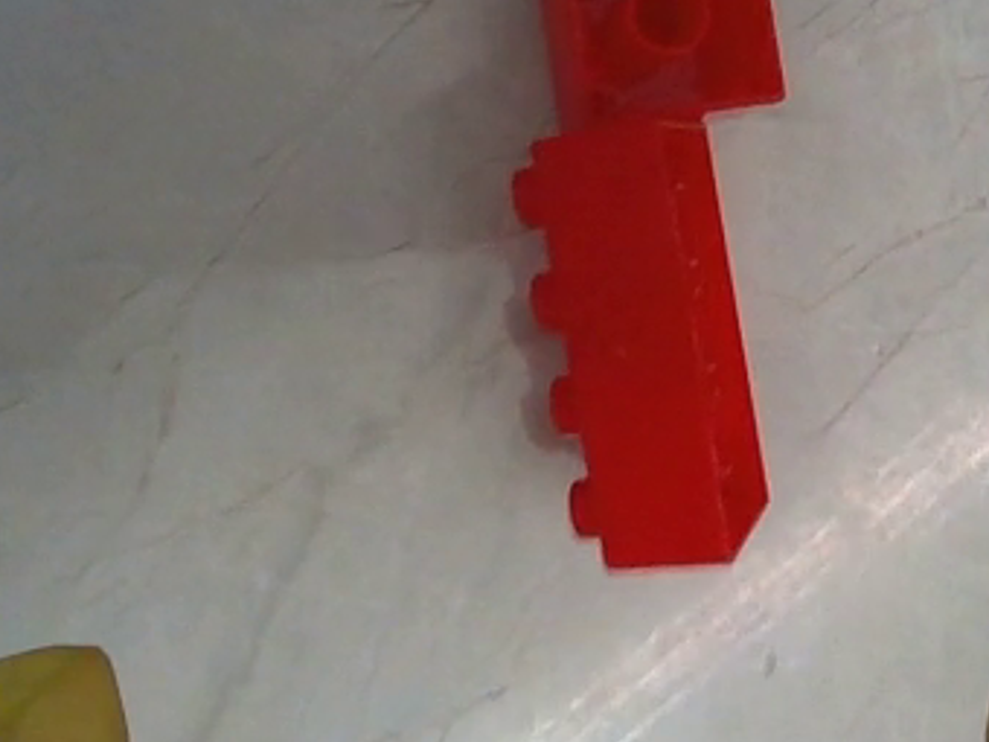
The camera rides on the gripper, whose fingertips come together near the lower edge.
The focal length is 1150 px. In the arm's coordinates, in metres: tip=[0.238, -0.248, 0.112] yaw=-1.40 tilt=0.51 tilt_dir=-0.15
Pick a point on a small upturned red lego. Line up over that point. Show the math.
Small upturned red lego: at (658, 10)
Going straight down, the gripper lands at: (446, 506)
Error right in the picture ≈ 0.031 m
Error up in the picture ≈ 0.078 m
Picture right, in the arm's axes = (cos(yaw), sin(yaw)) = (cos(-1.40), sin(-1.40)) = (0.170, -0.985)
Picture up, in the arm's axes = (-sin(yaw), cos(yaw)) = (0.985, 0.170)
Move = error right · picture right + error up · picture up = 0.031 · (0.170, -0.985) + 0.078 · (0.985, 0.170) = (0.082, -0.017) m
New position = tip + move = (0.238, -0.248) + (0.082, -0.017) = (0.320, -0.265) m
Distance to move = √(0.082² + (-0.017)²) = 0.084 m
Lined up before moving (within 0.02 m)? 0.084 ≥ 0.02, so no
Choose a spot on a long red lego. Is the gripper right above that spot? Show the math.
Long red lego: at (650, 341)
Going straight down, the gripper lands at: (446, 506)
Error right in the picture ≈ 0.026 m
Error up in the picture ≈ 0.027 m
Picture right, in the arm's axes = (cos(yaw), sin(yaw)) = (cos(-1.40), sin(-1.40)) = (0.170, -0.985)
Picture up, in the arm's axes = (-sin(yaw), cos(yaw)) = (0.985, 0.170)
Move = error right · picture right + error up · picture up = 0.026 · (0.170, -0.985) + 0.027 · (0.985, 0.170) = (0.031, -0.021) m
New position = tip + move = (0.238, -0.248) + (0.031, -0.021) = (0.269, -0.269) m
Distance to move = √(0.031² + (-0.021)²) = 0.037 m
Lined up (within 0.02 m)? 0.037 ≥ 0.02, so no
